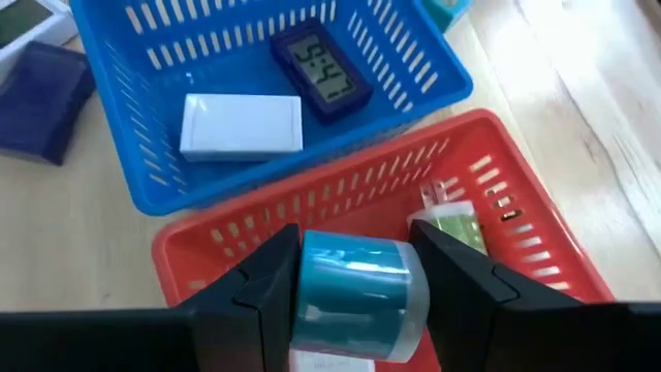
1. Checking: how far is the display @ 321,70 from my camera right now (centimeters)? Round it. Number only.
20
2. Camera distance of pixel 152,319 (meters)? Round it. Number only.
0.03
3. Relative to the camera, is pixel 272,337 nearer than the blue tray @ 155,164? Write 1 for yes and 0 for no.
1
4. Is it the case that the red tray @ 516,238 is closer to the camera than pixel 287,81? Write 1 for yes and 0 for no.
1
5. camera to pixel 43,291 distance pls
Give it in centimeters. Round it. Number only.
16
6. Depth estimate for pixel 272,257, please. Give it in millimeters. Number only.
80
